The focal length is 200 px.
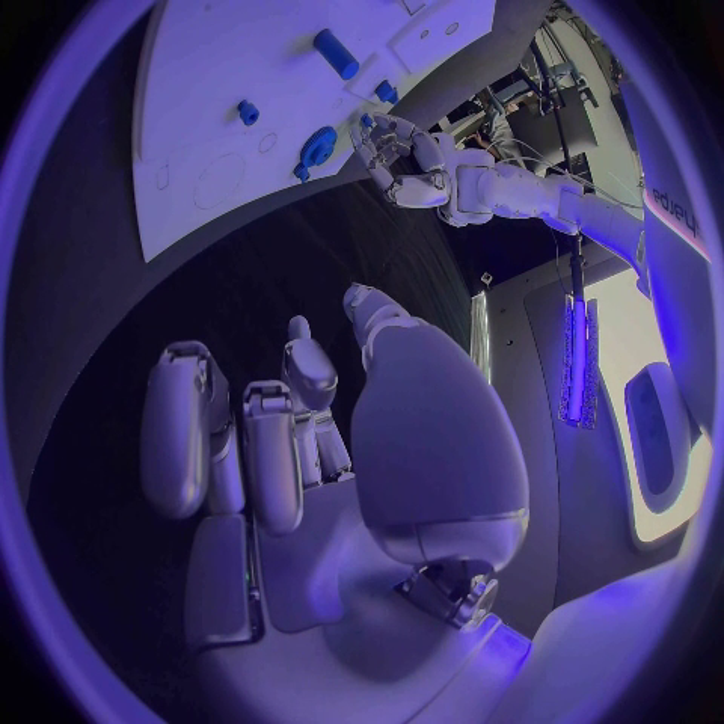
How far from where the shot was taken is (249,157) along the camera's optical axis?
0.533 ft

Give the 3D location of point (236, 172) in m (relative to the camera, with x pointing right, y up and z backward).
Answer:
(-0.132, 0.168, -0.166)

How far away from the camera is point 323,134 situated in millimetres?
207

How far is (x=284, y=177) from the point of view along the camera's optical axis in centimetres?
25.0

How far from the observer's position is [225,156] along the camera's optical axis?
0.134 meters

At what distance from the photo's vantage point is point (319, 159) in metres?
0.236

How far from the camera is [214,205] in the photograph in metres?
0.181

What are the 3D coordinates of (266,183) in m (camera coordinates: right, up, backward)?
(-0.125, 0.201, -0.229)

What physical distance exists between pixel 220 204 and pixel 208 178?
0.174 ft

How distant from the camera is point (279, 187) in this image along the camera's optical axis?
26.7cm

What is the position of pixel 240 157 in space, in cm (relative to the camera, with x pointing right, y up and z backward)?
(-12.0, 17.1, -15.2)

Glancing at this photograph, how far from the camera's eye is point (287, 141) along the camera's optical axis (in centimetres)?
18.2

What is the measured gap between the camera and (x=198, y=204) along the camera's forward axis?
0.155 meters
